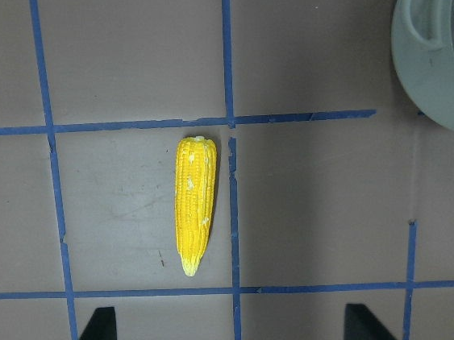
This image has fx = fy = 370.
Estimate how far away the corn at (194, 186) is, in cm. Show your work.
Real span: about 18.1 cm
Edges: (190, 276), (197, 137)
Apparent span = sqrt((197 - 190)^2 + (276 - 137)^2) = 139 px
Depth = focal length * real span / apparent span = 370 * 18.1 / 139 = 48.2 cm
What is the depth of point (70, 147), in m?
0.49
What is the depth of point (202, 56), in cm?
46.5
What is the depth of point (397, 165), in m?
0.48
